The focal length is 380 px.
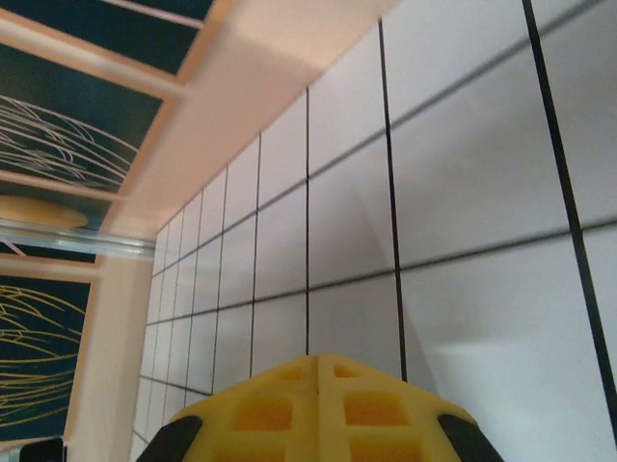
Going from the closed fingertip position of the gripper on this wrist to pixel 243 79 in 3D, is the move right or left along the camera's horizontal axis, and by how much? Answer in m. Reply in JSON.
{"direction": "left", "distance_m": 0.064}

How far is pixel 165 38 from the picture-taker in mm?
315

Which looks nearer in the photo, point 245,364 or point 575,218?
point 575,218

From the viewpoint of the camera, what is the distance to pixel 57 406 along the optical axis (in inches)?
29.91

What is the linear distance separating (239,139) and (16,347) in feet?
2.177

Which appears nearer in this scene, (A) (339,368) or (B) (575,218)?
(A) (339,368)

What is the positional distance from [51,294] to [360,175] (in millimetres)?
798

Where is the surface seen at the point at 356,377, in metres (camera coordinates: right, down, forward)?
(0.010, 0.029, 0.077)

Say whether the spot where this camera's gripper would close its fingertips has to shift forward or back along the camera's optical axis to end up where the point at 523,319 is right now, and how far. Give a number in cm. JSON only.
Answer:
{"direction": "forward", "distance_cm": 7.6}

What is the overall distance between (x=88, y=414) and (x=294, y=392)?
2.991ft

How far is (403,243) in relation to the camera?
0.235 m

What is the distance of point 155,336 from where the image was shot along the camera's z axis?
710 millimetres

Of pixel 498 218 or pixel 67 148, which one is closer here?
pixel 498 218

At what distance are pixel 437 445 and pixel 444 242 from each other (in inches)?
6.58

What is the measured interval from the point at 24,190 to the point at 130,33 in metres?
0.464

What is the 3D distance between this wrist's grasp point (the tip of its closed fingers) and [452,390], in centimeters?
12.9

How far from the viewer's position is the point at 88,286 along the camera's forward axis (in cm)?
84.0

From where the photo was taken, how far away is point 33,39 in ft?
1.043

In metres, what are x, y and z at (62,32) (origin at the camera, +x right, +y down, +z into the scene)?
(-0.202, -0.167, 0.310)

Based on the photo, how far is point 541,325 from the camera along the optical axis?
16.2 cm

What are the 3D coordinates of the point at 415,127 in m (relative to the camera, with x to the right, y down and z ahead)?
(0.068, -0.069, 0.243)

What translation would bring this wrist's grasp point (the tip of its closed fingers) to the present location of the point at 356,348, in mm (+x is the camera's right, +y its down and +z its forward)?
(30, 42, 162)

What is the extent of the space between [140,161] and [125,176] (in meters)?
0.067

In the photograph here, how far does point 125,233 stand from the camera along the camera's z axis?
0.854 metres

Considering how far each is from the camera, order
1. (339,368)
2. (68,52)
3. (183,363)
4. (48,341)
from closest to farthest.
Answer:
(339,368), (68,52), (183,363), (48,341)

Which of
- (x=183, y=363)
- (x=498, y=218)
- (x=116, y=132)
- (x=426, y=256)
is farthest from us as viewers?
(x=183, y=363)

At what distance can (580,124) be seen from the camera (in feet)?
0.531
